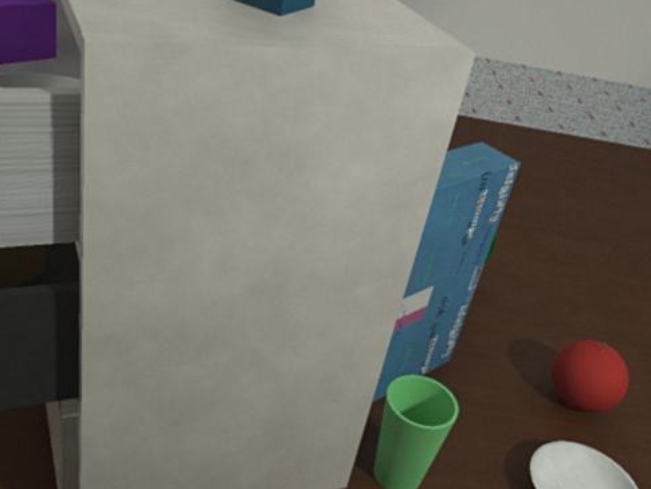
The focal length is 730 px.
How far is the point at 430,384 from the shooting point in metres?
0.69

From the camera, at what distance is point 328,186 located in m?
0.48

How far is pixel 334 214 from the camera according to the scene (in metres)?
0.49

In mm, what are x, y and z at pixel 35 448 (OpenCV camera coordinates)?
(-263, 184, 662)

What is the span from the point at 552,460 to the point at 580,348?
0.441ft

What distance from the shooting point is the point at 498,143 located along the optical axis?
1.46m

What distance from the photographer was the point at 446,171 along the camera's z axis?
0.68 meters

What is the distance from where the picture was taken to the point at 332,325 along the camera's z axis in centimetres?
55.7

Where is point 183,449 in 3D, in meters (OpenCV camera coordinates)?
(-0.111, 0.159, 0.570)

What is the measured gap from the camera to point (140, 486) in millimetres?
575

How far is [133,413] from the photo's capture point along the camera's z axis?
20.72 inches

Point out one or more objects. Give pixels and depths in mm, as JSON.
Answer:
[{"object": "cup", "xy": [411, 439], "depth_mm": 647}]
